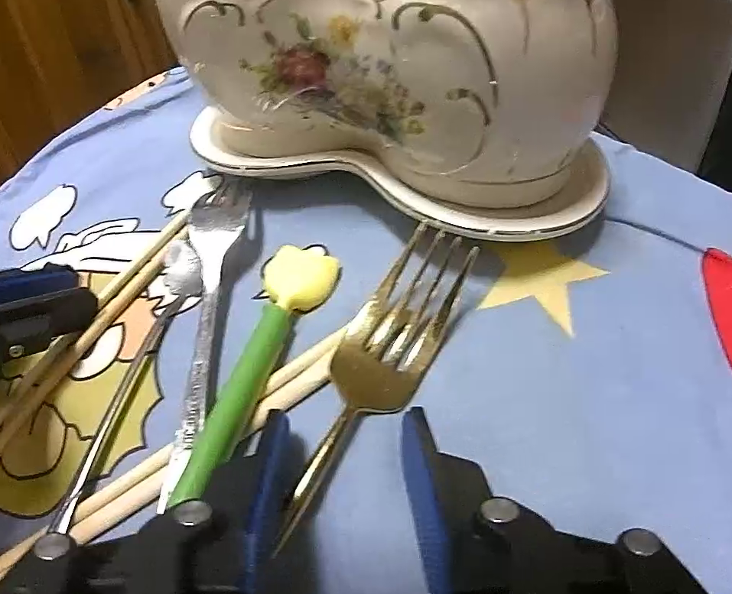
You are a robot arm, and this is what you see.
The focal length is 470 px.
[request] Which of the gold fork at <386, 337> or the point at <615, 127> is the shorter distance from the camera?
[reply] The gold fork at <386, 337>.
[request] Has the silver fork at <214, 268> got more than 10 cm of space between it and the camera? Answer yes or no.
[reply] Yes.
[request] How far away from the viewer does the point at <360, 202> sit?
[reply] Approx. 19.1 cm.
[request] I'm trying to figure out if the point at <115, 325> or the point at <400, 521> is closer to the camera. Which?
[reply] The point at <400, 521>.
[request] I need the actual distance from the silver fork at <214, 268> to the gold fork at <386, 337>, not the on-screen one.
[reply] Approx. 6.6 cm.
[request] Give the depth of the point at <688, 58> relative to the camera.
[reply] Approx. 25.0 cm.
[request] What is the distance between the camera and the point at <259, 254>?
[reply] Approx. 17.8 cm.
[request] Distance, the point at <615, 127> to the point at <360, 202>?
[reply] Approx. 30.7 cm.
